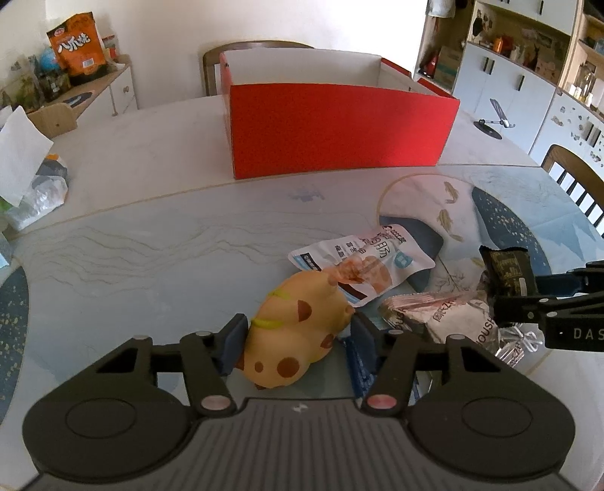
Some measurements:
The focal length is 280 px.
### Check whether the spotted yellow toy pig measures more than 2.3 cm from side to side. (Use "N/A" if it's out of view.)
Yes.

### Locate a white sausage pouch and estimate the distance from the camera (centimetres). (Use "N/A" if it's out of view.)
x=362, y=264, 21.3 cm

